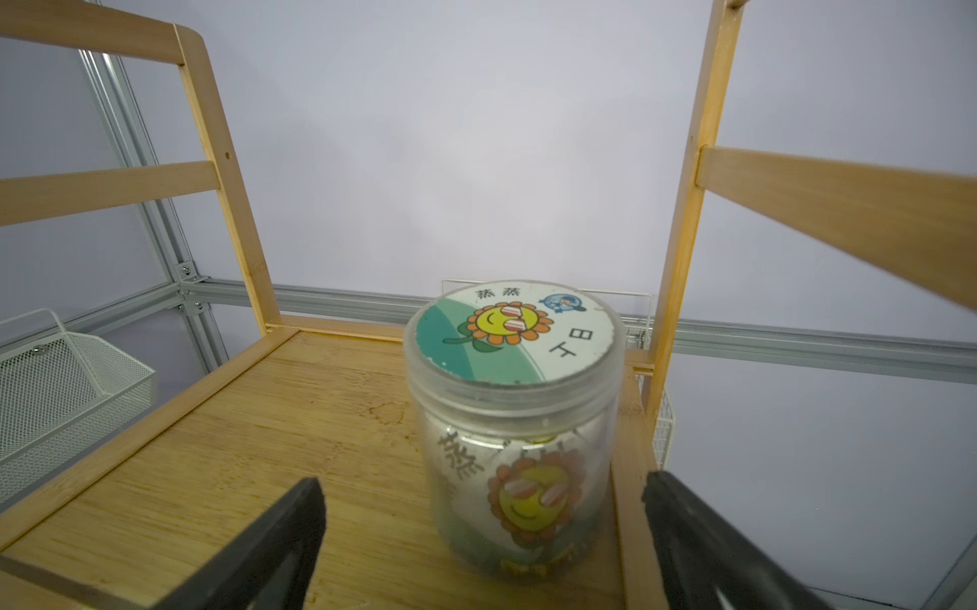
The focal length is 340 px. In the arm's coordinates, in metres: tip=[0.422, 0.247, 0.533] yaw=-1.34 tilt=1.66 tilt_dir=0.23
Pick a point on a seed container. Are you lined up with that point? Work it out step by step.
Seed container: at (511, 423)
Spot straight below the gripper: below the picture
Error right in the picture ≈ 0.008 m
Error up in the picture ≈ 0.011 m
Picture right, in the arm's axes = (cos(yaw), sin(yaw)) = (cos(-1.34), sin(-1.34)) = (0.229, -0.973)
Picture up, in the arm's axes = (-sin(yaw), cos(yaw)) = (0.973, 0.229)
Move = error right · picture right + error up · picture up = 0.008 · (0.229, -0.973) + 0.011 · (0.973, 0.229) = (0.013, -0.005) m
New position = tip + move = (0.422, 0.247) + (0.013, -0.005) = (0.435, 0.242) m
Length of the move = √(0.013² + (-0.005)²) = 0.014 m
Lined up (within 0.02 m)? 0.014 < 0.02, so yes
